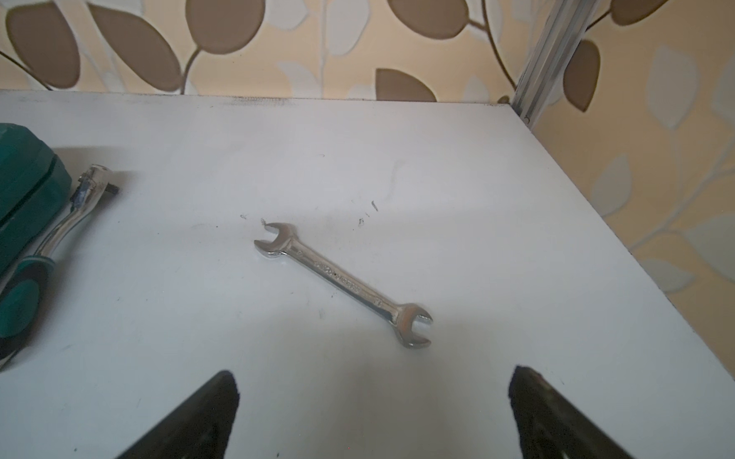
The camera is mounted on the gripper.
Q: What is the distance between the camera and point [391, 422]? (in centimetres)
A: I'd estimate 15.3 centimetres.
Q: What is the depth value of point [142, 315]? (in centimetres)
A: I'd estimate 17.8 centimetres.
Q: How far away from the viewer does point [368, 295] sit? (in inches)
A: Maybe 7.6 inches.
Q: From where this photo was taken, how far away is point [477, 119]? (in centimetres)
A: I'd say 40.0 centimetres.
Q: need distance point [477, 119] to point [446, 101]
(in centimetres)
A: My estimate is 5.8 centimetres.
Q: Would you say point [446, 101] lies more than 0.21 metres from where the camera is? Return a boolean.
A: true
